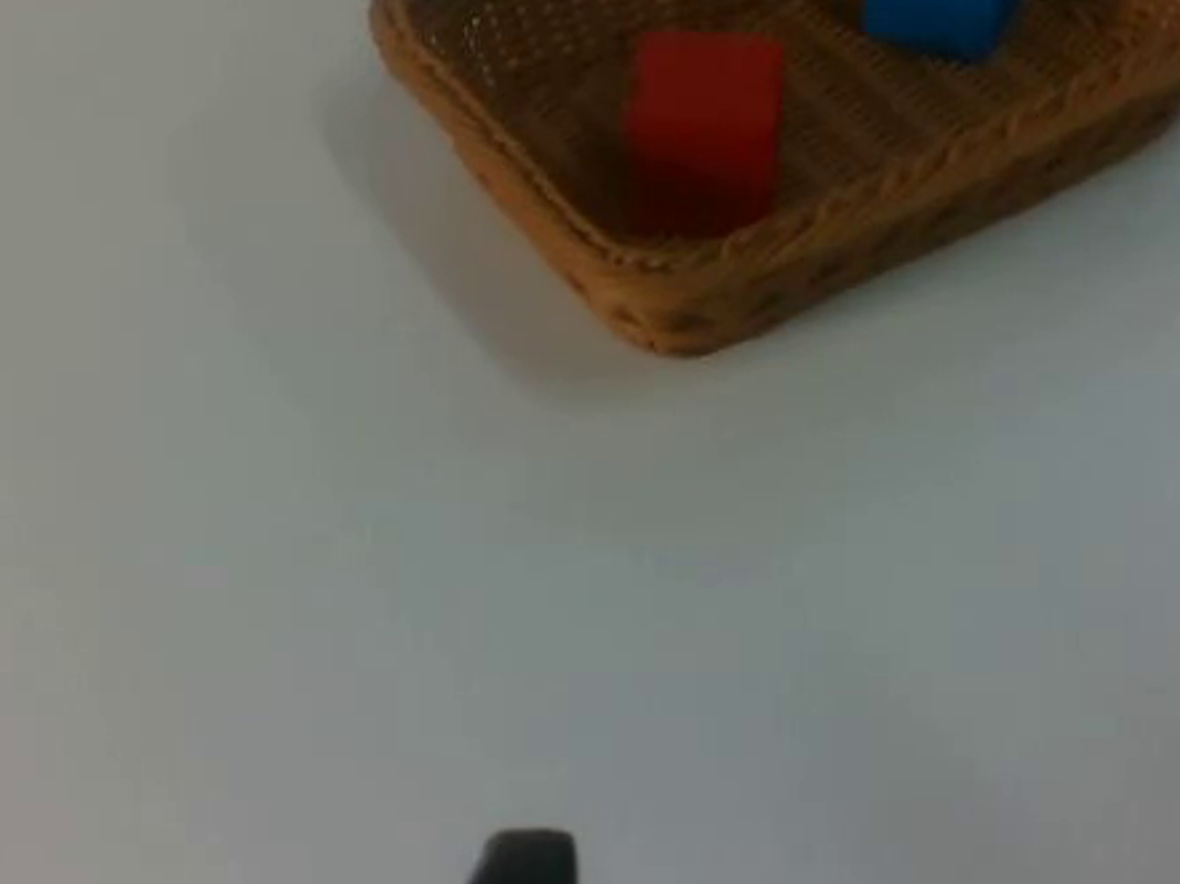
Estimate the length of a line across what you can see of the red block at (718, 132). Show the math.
Physical size: about 4.9 cm
Edge pixels: (626, 132), (778, 132)
Apparent size = 778 - 626 = 152 px
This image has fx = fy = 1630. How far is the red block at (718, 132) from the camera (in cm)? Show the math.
Distance = focal length * physical size / apparent size = 1630 * 4.9 / 152 = 52.5 cm
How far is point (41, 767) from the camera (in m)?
0.448
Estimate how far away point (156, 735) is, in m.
0.453
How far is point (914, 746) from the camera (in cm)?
44.7
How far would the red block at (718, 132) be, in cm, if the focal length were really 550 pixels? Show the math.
Distance = focal length * physical size / apparent size = 550 * 4.9 / 152 = 17.7 cm
